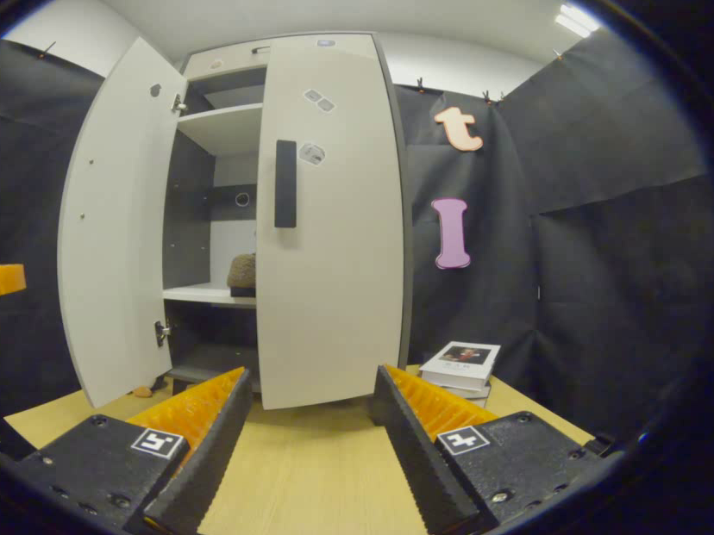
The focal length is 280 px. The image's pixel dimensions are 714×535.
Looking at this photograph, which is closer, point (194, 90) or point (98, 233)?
point (98, 233)

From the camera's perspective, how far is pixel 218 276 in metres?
0.733

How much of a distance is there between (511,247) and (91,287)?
1.314 metres

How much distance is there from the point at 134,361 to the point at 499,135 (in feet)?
5.128

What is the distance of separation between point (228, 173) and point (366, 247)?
0.558m

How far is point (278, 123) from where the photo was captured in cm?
39.9

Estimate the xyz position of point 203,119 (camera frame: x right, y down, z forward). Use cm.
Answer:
(-32.9, -38.8, 46.8)

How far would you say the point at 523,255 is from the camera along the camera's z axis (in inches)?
41.00

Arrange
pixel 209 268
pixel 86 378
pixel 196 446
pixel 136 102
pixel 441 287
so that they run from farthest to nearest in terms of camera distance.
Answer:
pixel 441 287, pixel 209 268, pixel 136 102, pixel 86 378, pixel 196 446

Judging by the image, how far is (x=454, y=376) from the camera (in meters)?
0.594

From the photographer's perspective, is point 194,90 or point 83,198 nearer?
point 83,198

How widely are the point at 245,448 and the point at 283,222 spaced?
1.480ft

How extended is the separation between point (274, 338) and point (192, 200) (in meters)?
0.472

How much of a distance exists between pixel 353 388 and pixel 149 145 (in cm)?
65.6

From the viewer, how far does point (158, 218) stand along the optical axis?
44.3 centimetres

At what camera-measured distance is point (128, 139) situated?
0.302 meters

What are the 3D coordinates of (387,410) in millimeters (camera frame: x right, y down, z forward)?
(19, 82, 123)

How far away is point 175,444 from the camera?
5.6 cm

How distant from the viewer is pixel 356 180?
0.452 m

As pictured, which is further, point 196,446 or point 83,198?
point 83,198

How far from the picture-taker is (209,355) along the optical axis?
0.541 metres

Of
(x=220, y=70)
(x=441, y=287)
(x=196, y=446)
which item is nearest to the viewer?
(x=196, y=446)

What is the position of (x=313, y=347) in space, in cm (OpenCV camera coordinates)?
(-6.8, 15.1, 43.5)
